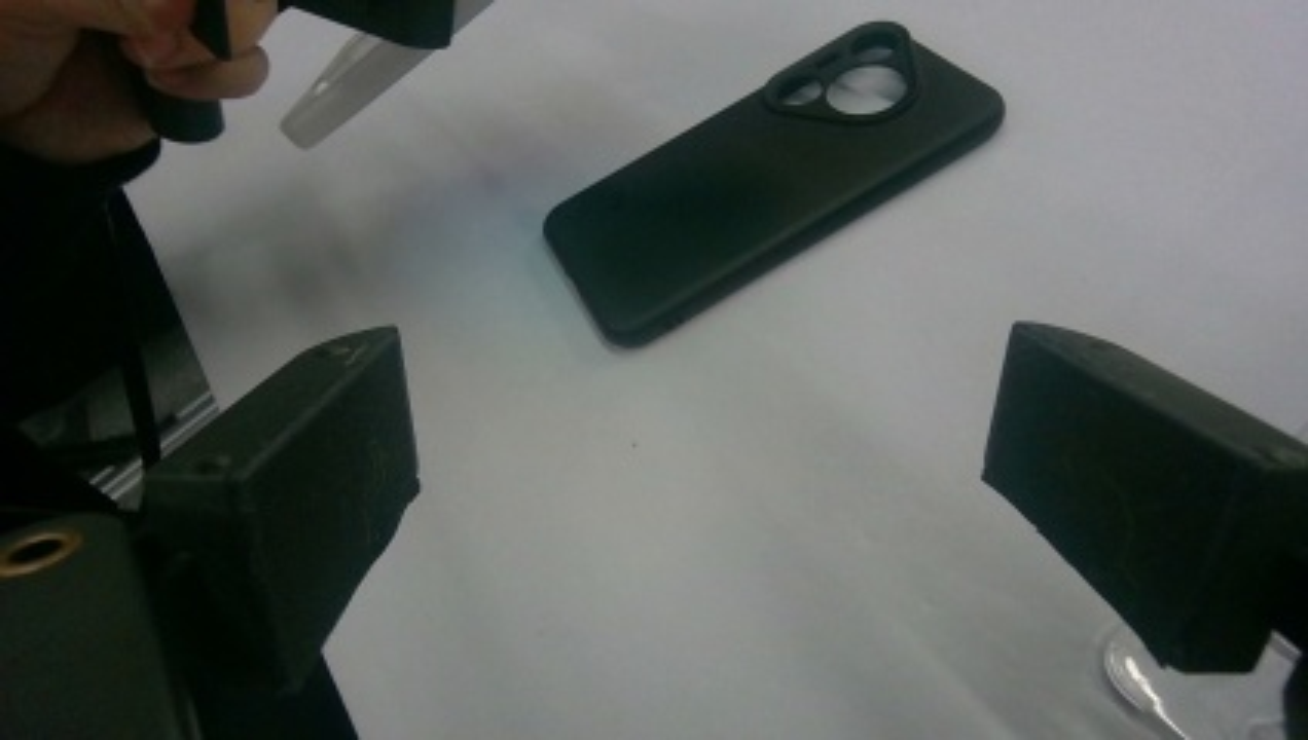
Let me know the length of the black phone. Report lengths in cm. Say it as you would aloud.

sixteen centimetres

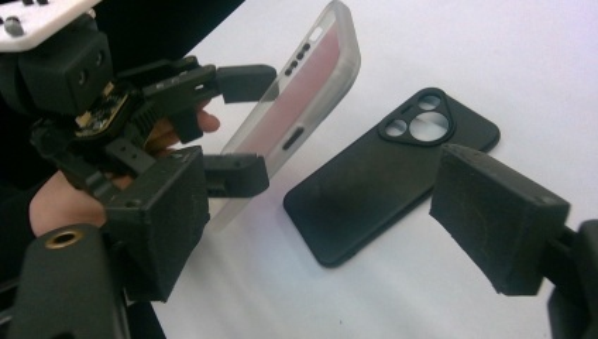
Let me know the length of the black phone case. Report lengths in cm. Say it as you would aloud.

sixteen centimetres

